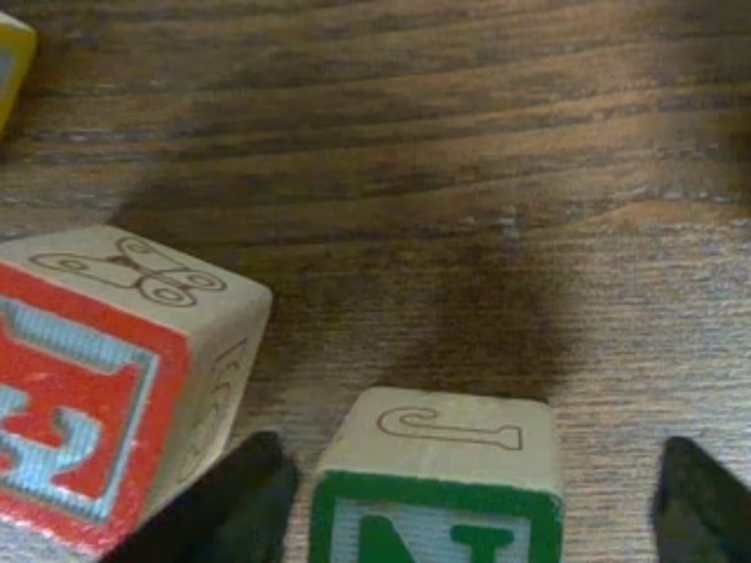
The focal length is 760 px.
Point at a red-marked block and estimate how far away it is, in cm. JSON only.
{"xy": [95, 348], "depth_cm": 8.9}
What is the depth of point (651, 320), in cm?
11.7
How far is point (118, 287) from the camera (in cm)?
9.5
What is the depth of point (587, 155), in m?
0.116
